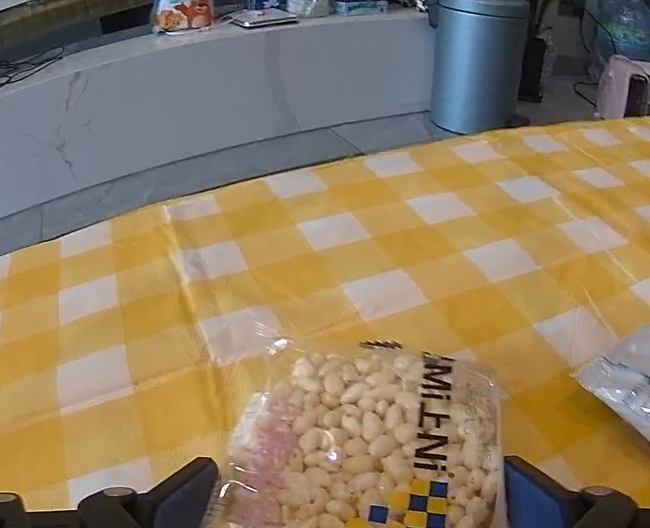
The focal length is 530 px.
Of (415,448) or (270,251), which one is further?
(270,251)

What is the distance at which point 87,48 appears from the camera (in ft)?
4.131

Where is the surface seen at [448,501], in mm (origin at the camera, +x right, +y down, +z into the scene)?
(32, 61, 126)

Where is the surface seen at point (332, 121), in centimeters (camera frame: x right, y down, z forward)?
(1.6, -39.1, 143.7)

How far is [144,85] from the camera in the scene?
1.163 m

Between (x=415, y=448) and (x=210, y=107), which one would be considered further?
(x=210, y=107)

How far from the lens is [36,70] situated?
1.127 metres

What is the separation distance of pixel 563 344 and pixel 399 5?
1.512 metres

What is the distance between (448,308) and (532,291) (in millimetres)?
43

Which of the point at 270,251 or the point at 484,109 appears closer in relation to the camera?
the point at 270,251

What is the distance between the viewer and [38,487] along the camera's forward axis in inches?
6.04

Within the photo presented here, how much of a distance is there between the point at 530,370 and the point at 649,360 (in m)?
0.047

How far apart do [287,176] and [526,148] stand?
17.1 centimetres

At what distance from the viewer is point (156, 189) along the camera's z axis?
47.41 inches

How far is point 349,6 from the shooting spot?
1.382 metres

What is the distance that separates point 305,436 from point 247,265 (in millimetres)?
118

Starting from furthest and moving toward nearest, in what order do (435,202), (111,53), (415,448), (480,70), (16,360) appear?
1. (480,70)
2. (111,53)
3. (435,202)
4. (16,360)
5. (415,448)

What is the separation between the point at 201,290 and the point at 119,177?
112.9 cm

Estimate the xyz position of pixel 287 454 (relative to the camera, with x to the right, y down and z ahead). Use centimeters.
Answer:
(-1.1, 5.2, 14.1)

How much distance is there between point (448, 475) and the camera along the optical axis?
0.132 m

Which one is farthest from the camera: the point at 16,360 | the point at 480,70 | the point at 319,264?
the point at 480,70

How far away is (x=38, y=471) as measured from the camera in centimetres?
15.9

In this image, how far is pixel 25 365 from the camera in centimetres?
20.1
